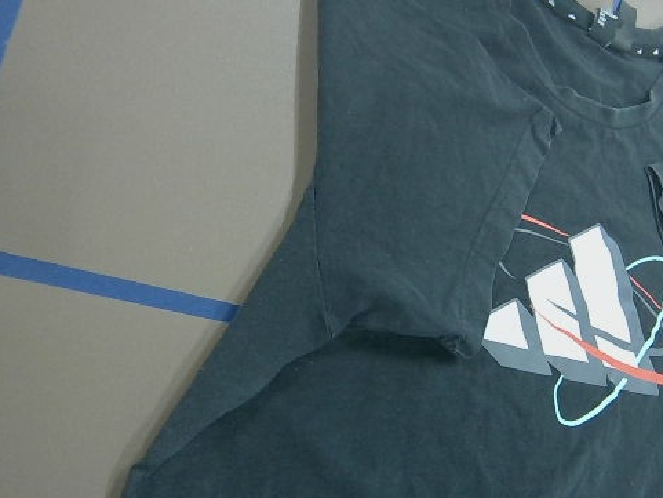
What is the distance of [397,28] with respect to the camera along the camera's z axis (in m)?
0.40

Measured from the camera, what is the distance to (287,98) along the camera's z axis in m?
0.36

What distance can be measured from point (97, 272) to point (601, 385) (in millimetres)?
326

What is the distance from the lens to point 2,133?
11.64 inches

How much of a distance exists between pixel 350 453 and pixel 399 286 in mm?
93

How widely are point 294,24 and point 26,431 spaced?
0.25 meters

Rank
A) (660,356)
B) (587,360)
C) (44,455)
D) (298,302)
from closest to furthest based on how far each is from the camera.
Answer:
1. (44,455)
2. (298,302)
3. (587,360)
4. (660,356)

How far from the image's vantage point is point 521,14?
1.505 ft

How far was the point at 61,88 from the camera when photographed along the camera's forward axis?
1.020ft

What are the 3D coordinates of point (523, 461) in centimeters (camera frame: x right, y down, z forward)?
(11.6, 12.9, 38.4)

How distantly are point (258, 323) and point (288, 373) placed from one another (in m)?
0.03

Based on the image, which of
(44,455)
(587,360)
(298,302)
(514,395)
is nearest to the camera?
(44,455)

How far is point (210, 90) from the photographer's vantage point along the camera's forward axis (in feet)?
1.13

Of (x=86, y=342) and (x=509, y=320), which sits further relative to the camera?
(x=509, y=320)

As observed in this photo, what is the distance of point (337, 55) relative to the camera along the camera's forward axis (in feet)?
1.23

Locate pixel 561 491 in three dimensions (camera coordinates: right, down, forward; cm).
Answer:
(14.3, 15.1, 39.2)

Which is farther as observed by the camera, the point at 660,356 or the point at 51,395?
the point at 660,356

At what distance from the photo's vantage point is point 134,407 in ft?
0.98

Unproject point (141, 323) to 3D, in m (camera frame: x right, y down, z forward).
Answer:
(-0.090, 0.035, 0.307)

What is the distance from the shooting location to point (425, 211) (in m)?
0.39

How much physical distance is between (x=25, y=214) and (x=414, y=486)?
24.0cm

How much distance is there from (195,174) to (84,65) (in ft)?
0.24
